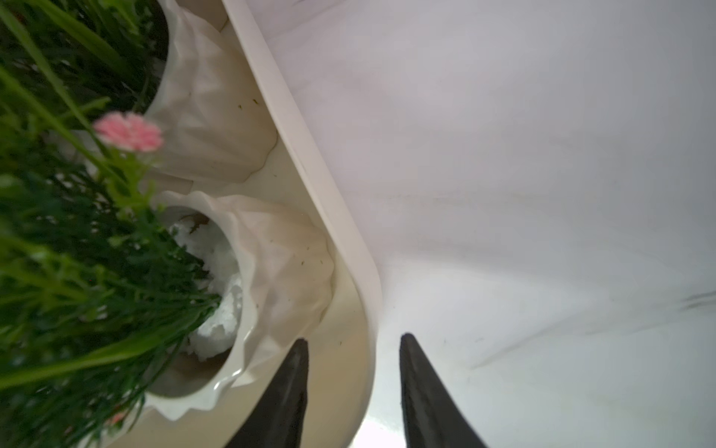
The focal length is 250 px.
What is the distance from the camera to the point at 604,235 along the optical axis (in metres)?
0.133

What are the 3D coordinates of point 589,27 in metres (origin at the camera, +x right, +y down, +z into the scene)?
(0.138, -0.100, 0.143)

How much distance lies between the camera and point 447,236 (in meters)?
0.153

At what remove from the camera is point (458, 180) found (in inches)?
6.06

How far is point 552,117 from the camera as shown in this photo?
0.144 metres

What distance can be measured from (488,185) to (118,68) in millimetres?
186

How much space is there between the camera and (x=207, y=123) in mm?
134

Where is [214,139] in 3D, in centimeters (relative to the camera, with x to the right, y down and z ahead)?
(-7.6, -4.0, 14.2)

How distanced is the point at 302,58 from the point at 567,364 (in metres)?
0.245

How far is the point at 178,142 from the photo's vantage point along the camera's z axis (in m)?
0.130

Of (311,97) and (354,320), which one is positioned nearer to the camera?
(354,320)

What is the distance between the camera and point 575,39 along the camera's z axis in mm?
144

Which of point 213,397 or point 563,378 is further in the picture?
point 563,378

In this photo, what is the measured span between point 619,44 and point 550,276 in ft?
0.412

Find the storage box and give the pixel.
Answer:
(309, 155)

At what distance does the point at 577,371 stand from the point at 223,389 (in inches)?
6.91

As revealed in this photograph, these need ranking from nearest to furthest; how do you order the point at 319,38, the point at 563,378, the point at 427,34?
the point at 563,378
the point at 427,34
the point at 319,38

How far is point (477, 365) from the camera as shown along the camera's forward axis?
0.144 metres
